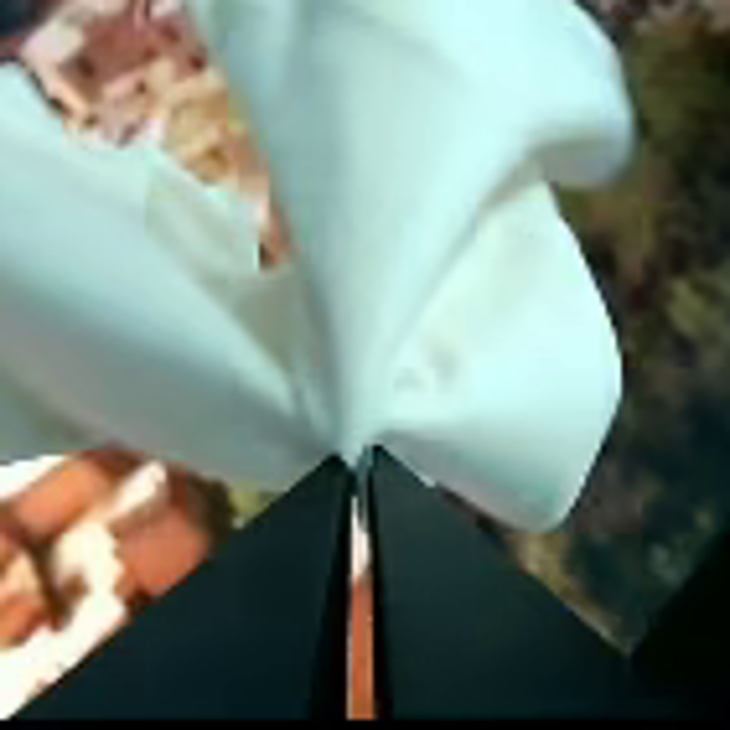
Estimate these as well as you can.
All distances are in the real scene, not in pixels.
Operator: Give an estimate of the distance between the spot at (675, 473) and the spot at (675, 90).
Robot: 233mm
Operator: Which one is more distant from the lens: the spot at (675, 90) or the spot at (152, 33)?
Robot: the spot at (675, 90)
Operator: Between the spot at (618, 23) and the spot at (535, 556), which is further from where the shot was taken?
Robot: the spot at (618, 23)
